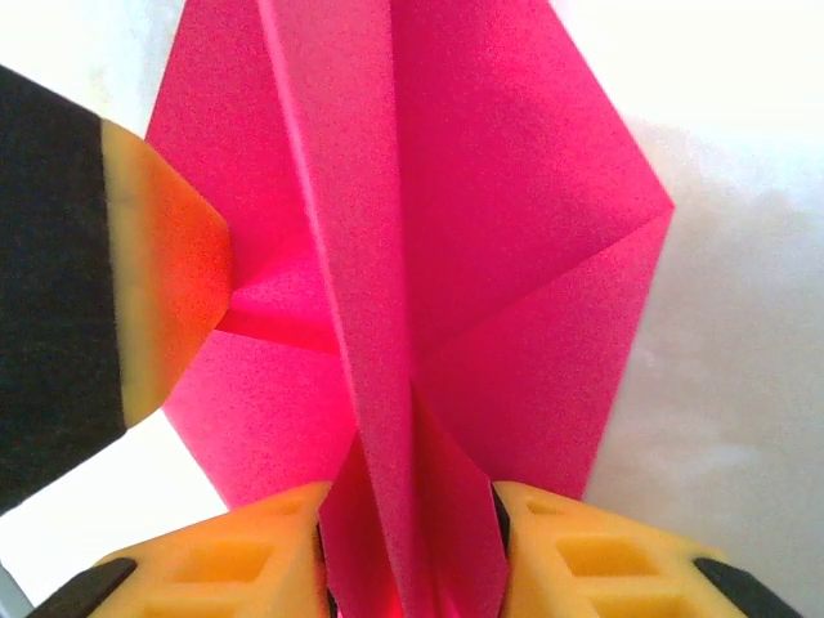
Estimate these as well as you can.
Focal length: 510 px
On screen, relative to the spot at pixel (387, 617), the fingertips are higher.
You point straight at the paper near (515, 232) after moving 2 cm right and 5 cm up.
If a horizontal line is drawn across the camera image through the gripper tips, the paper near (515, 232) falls above it.
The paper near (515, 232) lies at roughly 9 cm from the camera.
